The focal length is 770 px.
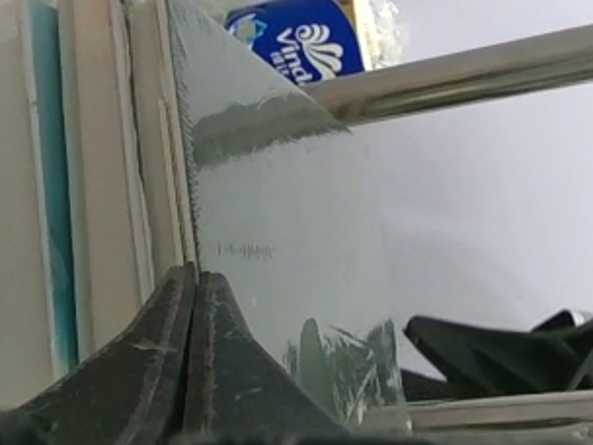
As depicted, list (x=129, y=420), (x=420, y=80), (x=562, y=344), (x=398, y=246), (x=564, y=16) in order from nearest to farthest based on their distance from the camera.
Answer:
(x=129, y=420)
(x=420, y=80)
(x=562, y=344)
(x=564, y=16)
(x=398, y=246)

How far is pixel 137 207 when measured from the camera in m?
0.159

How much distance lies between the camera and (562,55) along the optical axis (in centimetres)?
34.3

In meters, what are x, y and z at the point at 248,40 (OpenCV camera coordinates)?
(-0.037, -0.139, 0.576)

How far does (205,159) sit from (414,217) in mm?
515

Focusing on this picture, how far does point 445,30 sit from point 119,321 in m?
0.542

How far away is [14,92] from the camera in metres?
0.176

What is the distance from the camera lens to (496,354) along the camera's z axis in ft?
1.330

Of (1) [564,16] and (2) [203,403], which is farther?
(1) [564,16]

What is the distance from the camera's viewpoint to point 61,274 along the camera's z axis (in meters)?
0.169

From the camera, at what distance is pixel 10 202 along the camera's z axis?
0.174 m

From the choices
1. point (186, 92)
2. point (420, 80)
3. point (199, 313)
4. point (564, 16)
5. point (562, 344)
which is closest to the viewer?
point (199, 313)

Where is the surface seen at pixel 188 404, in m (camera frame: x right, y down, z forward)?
(-0.012, 0.020, 0.084)

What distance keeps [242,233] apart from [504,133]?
0.503 meters

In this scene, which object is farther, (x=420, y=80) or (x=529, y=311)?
(x=529, y=311)

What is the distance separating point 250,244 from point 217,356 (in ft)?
0.290

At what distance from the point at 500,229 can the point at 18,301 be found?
0.534 m

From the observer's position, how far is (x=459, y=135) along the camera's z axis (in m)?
0.653

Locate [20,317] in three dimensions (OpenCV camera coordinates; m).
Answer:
(-0.063, 0.022, 0.171)

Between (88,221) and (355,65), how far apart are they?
0.404 meters

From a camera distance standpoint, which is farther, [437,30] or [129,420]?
[437,30]

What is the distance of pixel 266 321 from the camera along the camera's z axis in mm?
186

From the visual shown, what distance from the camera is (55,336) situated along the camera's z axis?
0.548ft
